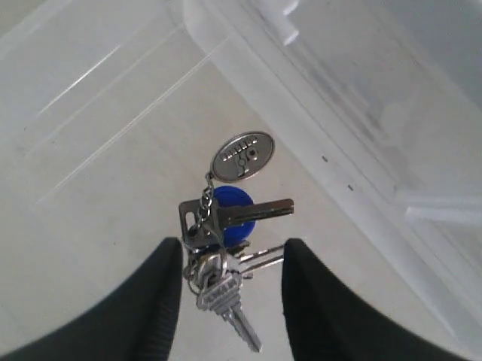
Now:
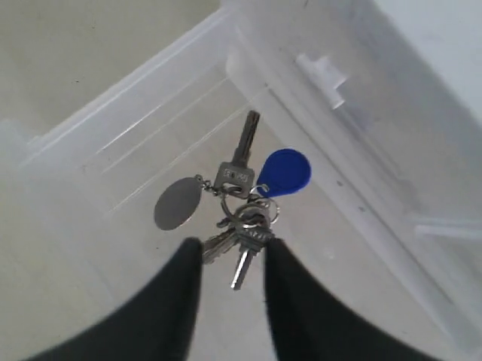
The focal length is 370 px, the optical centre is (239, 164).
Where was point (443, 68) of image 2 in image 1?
out of view
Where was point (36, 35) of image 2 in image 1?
out of view
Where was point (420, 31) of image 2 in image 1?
out of view
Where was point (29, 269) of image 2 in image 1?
out of view
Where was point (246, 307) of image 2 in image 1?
hidden
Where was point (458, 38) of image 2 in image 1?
out of view
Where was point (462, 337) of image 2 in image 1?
[468, 333]
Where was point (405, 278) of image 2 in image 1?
[401, 267]
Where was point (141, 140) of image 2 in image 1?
[88, 112]
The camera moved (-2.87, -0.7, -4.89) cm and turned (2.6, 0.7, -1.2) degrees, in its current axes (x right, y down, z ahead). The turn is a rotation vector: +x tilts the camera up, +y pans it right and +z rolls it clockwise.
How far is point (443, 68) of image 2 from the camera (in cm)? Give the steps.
In image 1: out of view, so can't triangulate
Depth ≈ 11.2 cm
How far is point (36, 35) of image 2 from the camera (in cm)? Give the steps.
In image 1: out of view, so can't triangulate
Depth ≈ 33.1 cm
